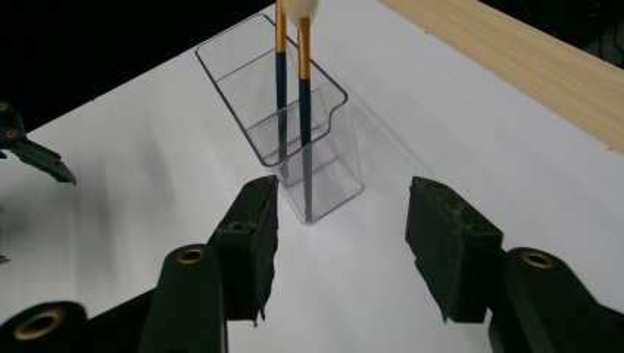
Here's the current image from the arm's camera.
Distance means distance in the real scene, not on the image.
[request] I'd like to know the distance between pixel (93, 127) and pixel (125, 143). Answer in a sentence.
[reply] The direct distance between pixel (93, 127) and pixel (125, 143) works out to 6.7 cm.
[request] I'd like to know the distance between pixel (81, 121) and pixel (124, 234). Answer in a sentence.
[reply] The direct distance between pixel (81, 121) and pixel (124, 234) works out to 19.9 cm.
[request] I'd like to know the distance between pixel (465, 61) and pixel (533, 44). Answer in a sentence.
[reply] The direct distance between pixel (465, 61) and pixel (533, 44) works out to 9.0 cm.
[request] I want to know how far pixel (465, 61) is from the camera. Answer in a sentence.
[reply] The depth of pixel (465, 61) is 31.3 cm.
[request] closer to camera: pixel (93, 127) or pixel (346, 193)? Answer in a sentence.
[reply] Comparing pixel (93, 127) and pixel (346, 193), the smaller distance from the camera belongs to pixel (346, 193).
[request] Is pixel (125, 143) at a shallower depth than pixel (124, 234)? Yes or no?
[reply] No
